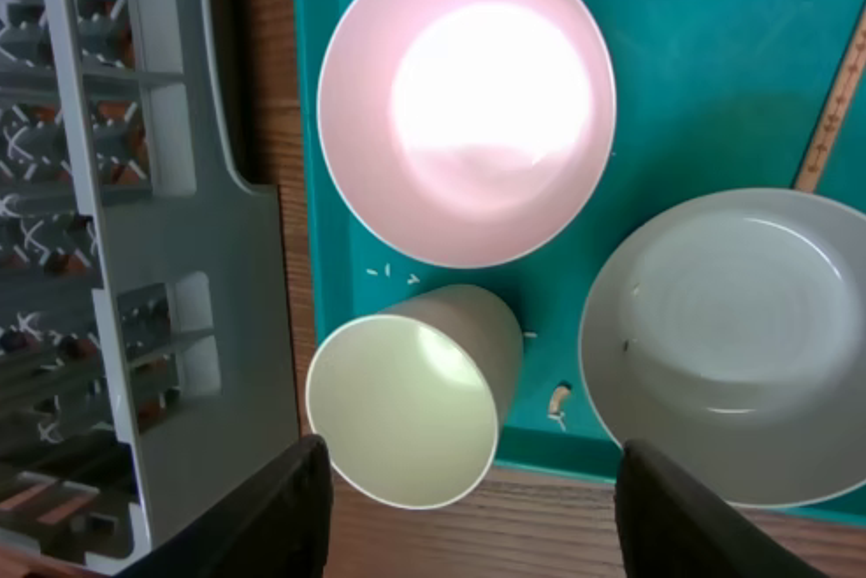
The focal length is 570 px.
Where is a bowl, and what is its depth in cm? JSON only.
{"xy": [466, 102], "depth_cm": 25.6}
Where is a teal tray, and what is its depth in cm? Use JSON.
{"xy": [728, 39], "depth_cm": 22.4}
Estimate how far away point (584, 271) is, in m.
0.261
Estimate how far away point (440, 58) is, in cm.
25.2
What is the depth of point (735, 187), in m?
0.233
